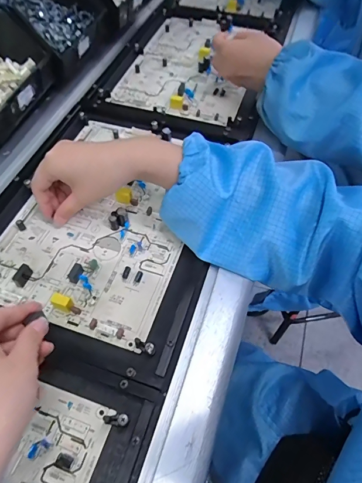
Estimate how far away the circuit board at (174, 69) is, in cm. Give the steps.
Opposite edges: (126, 71), (243, 96)
Real size ≈ 20.6 cm
Size in pixels = √((243 − 126)² + (96 − 71)²) = 120 px
Focal length ≈ 340 px
Distance from the camera = focal length × real size ÷ size in pixels = 340 × 20.6 ÷ 120 = 58.4 cm
